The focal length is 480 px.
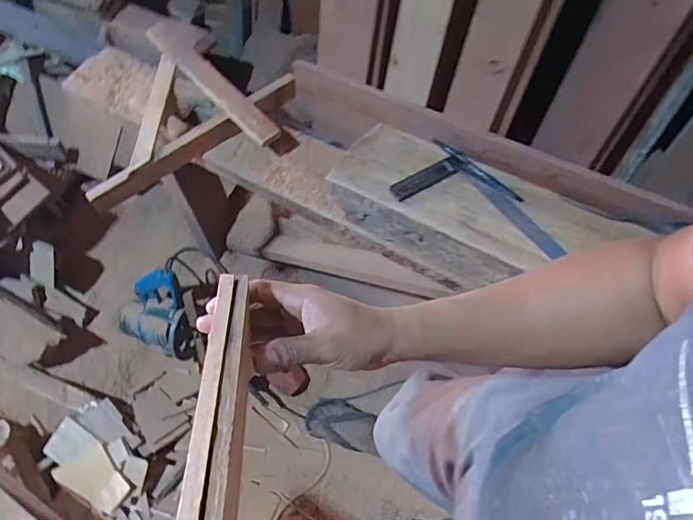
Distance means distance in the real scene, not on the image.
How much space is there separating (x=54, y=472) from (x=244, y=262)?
696 millimetres

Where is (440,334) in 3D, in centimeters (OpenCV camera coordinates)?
(8.0, 6.4, 42.0)

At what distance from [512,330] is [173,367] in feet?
3.588

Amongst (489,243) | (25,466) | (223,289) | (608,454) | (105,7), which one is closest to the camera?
(608,454)

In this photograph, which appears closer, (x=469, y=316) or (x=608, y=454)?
(x=608, y=454)

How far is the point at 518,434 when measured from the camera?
42.8 centimetres

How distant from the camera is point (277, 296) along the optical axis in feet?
1.384

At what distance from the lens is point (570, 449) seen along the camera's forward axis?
312 millimetres

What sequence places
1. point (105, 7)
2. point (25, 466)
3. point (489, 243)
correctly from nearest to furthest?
1. point (489, 243)
2. point (25, 466)
3. point (105, 7)

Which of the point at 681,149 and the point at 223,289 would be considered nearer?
the point at 223,289

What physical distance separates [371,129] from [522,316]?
1.476 feet

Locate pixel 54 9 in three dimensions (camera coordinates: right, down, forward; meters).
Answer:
(-0.753, -0.644, 1.216)

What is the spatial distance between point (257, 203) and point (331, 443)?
2.146 ft

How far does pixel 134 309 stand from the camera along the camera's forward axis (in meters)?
1.264

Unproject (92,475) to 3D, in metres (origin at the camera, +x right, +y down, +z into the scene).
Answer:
(-0.595, 0.503, 1.076)

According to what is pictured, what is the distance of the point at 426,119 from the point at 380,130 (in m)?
0.073

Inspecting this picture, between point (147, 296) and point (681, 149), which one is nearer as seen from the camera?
point (681, 149)

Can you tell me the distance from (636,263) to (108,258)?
1369 mm

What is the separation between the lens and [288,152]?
0.816 meters

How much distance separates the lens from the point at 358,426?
4.119 feet

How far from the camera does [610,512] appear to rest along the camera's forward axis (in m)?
0.256

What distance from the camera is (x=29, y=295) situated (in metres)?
1.204

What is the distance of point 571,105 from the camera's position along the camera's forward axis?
3.153 ft
